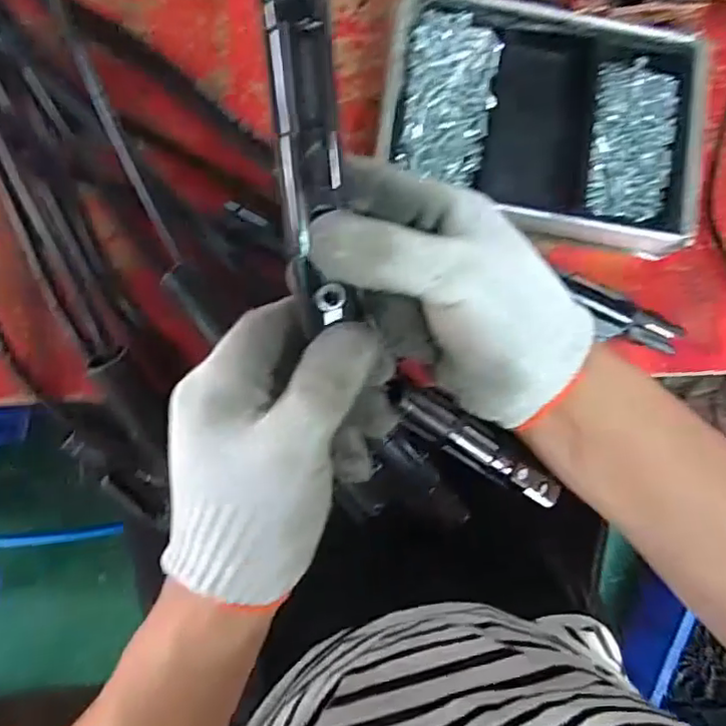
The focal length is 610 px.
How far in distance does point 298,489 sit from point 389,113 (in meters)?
0.275

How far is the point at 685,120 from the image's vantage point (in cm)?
43.8

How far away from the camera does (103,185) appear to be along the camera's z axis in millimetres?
412

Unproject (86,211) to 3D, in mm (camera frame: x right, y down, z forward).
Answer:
(-183, -101, 406)

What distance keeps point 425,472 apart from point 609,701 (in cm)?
17.9

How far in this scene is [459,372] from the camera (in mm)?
281

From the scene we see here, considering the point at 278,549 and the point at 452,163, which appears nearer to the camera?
the point at 278,549

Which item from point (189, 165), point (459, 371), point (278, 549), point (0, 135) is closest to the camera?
point (278, 549)

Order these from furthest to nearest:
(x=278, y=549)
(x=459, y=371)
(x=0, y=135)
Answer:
(x=0, y=135) → (x=459, y=371) → (x=278, y=549)

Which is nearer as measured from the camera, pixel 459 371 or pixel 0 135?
pixel 459 371

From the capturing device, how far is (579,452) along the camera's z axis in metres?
0.297

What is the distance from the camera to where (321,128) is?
265mm

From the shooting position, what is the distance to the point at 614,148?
436 millimetres

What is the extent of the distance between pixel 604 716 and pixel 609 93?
15.65 inches

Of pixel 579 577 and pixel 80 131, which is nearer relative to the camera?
pixel 80 131

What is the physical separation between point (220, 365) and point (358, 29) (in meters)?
0.316

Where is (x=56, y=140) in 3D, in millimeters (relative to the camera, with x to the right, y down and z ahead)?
(-204, -148, 407)

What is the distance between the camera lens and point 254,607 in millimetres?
266

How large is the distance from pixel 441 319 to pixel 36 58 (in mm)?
351

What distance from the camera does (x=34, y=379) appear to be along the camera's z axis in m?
0.414

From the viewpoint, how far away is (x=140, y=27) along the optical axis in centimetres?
44.2

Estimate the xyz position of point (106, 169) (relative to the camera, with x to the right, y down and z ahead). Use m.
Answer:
(-0.173, -0.130, 0.413)

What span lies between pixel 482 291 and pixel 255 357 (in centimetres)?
10.6
